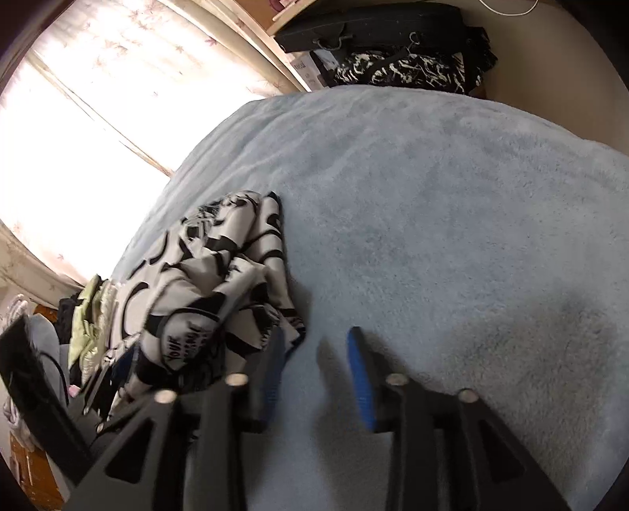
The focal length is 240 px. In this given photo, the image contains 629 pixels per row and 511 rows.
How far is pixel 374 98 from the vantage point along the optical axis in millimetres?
284

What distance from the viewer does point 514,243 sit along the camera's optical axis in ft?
0.332

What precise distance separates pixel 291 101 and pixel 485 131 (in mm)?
492

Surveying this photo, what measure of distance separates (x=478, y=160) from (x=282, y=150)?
0.937ft

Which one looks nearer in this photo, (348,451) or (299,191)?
(348,451)

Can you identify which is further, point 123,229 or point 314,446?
point 123,229

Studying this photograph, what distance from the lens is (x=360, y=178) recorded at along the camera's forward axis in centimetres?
20.6

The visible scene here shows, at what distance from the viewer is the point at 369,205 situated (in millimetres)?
183

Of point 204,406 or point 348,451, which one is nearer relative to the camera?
point 204,406

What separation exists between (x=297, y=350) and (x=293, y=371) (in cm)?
1.4

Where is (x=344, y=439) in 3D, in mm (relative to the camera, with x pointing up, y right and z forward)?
(-99, 16, 101)

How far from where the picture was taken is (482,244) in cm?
11.4

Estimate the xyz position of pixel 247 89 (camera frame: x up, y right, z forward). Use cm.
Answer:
(82.3, -32.9, 95.3)

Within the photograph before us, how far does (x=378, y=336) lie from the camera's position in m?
0.124

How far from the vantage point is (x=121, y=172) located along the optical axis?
0.951m

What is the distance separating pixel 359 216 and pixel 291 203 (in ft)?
0.305

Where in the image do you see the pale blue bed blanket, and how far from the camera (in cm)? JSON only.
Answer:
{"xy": [433, 204], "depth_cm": 14.9}

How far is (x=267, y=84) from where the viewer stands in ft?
3.091
